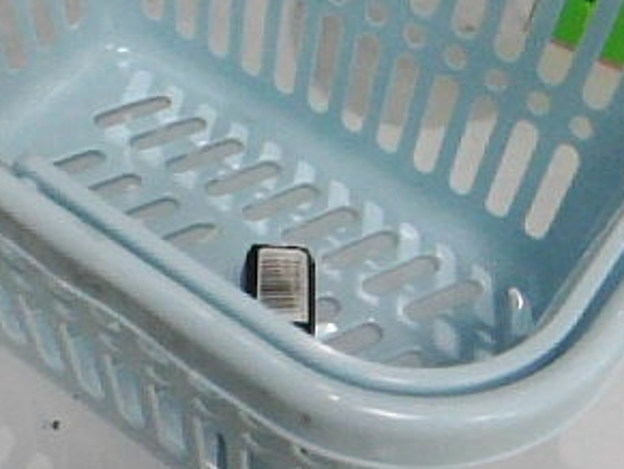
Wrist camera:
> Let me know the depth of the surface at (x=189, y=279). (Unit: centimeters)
About 23.7 cm
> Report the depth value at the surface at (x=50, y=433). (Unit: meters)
About 0.411 m
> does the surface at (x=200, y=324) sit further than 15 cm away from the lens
Yes
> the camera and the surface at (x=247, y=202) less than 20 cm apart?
No
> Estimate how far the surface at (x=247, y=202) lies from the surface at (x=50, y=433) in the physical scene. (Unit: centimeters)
About 13.6 cm
